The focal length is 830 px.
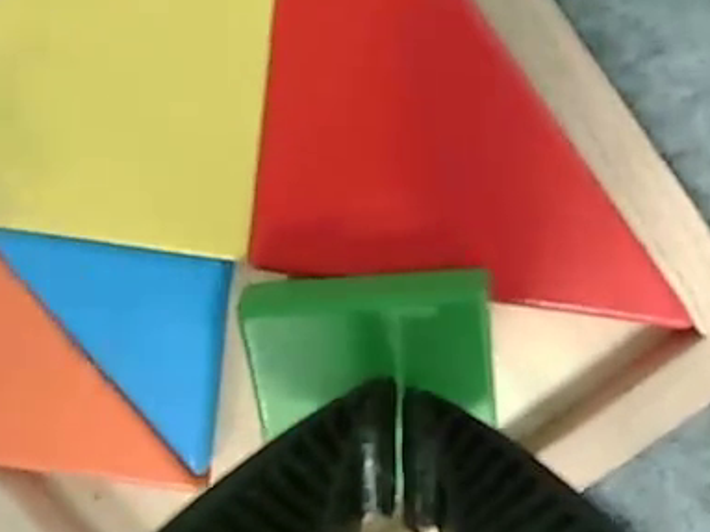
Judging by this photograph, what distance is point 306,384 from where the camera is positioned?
126 millimetres

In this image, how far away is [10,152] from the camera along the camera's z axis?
0.124 meters

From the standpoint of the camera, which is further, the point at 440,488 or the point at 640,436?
the point at 640,436

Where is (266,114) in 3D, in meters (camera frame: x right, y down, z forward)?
(-0.012, -0.022, 0.121)

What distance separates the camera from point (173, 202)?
4.88 inches

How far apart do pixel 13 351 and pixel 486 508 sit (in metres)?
0.075

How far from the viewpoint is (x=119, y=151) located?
123 millimetres

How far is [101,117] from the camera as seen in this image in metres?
0.122

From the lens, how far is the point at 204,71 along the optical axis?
0.120 metres

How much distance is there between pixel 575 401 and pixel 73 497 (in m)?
0.083

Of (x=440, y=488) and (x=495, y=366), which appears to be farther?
(x=495, y=366)

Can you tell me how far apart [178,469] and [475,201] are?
2.40 inches

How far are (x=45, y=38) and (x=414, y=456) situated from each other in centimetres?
7.6

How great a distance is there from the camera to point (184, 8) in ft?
0.389

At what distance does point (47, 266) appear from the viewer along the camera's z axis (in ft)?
0.419

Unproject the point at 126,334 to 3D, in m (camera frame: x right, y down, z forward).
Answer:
(-0.033, 0.010, 0.129)

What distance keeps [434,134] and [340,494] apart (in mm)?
51

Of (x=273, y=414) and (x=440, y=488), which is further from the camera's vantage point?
(x=273, y=414)

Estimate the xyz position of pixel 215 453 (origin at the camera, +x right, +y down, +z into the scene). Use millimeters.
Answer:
(-22, 30, 140)

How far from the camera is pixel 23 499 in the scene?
0.459 feet

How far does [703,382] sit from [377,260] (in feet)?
0.179
